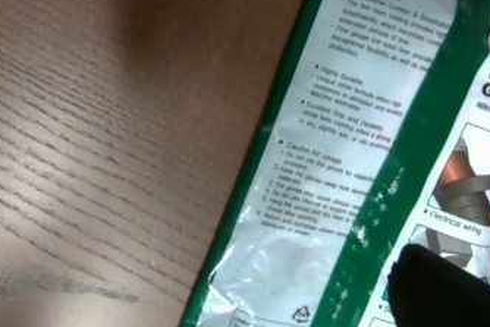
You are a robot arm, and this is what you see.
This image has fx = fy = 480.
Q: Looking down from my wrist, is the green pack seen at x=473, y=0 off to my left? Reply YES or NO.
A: NO
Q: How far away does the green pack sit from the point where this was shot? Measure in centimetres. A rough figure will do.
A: 19 centimeters
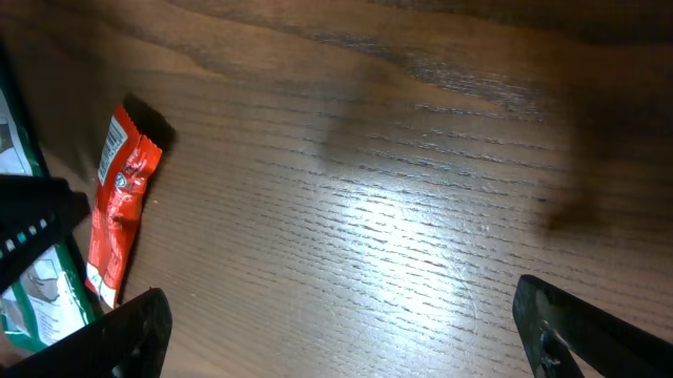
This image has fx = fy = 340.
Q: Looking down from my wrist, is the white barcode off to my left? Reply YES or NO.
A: YES
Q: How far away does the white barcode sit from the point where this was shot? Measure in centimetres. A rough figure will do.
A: 16 centimeters
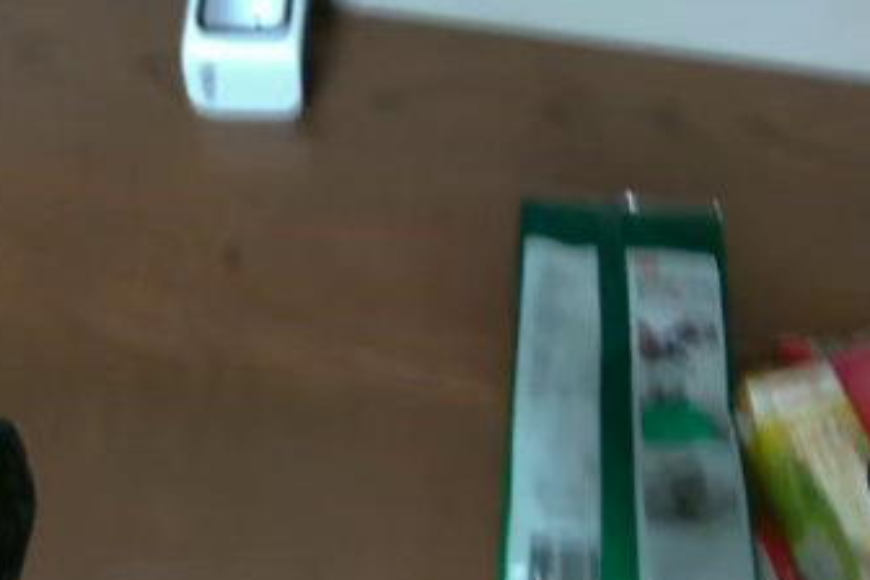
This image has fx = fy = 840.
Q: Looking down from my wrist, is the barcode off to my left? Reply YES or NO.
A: NO
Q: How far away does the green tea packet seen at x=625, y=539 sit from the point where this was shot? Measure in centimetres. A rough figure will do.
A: 45 centimeters
